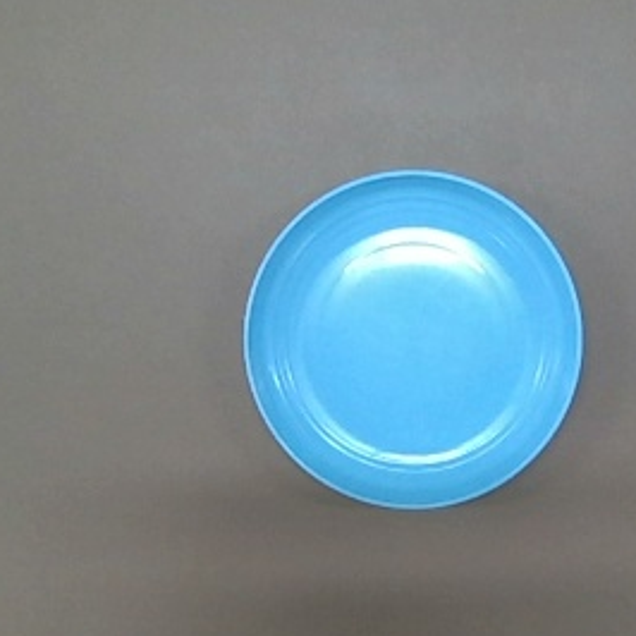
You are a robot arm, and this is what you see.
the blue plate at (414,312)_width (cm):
19.7
